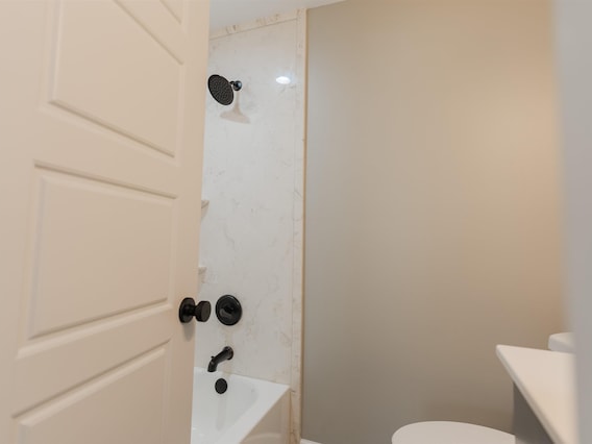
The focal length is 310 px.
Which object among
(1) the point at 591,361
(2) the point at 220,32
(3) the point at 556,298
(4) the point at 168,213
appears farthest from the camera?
(2) the point at 220,32

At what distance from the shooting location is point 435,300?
1440 millimetres

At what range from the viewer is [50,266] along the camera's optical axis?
1.68 ft

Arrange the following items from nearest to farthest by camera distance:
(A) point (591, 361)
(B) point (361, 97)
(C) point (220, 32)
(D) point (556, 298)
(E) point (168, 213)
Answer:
(A) point (591, 361) < (E) point (168, 213) < (D) point (556, 298) < (B) point (361, 97) < (C) point (220, 32)

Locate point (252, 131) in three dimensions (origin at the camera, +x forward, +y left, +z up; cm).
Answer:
(186, 26, 54)

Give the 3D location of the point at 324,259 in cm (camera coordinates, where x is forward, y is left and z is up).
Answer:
(166, -15, -20)

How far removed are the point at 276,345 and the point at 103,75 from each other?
58.8 inches

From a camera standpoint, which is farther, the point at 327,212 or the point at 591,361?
the point at 327,212

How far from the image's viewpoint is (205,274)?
1.92 metres

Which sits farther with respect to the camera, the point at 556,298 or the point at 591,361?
the point at 556,298

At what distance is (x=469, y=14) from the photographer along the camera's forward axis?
145 centimetres

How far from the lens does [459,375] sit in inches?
54.1

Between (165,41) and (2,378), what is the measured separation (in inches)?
29.8

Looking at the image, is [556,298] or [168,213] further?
[556,298]

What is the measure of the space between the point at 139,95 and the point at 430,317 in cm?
143

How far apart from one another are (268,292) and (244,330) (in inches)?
10.7

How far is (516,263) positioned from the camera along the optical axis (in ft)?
4.38

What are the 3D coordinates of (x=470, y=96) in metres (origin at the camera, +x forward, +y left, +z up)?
(1.44, -0.81, 0.58)

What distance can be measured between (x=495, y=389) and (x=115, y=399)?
1.45 meters

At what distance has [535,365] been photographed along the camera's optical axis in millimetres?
647

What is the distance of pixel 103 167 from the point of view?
2.00 feet

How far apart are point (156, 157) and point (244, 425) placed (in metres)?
1.17

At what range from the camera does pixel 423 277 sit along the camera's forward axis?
1465 mm
